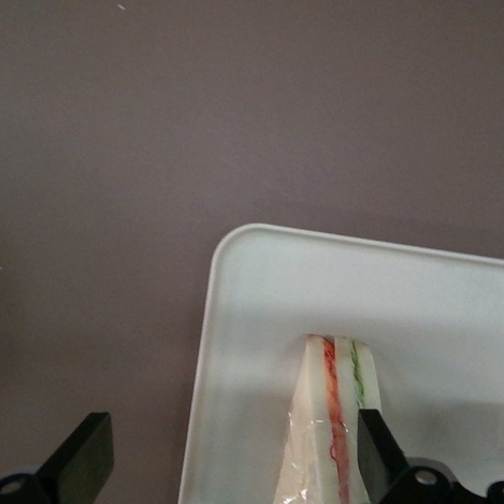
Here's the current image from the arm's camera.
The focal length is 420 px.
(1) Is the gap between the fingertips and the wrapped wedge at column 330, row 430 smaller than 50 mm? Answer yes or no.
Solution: no
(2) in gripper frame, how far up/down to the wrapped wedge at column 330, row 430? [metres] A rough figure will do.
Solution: The gripper should go 0.06 m down.
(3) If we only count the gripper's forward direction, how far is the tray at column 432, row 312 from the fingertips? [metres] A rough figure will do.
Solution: Roughly 0.14 m ahead of the tips.
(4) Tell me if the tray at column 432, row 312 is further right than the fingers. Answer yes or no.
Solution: yes
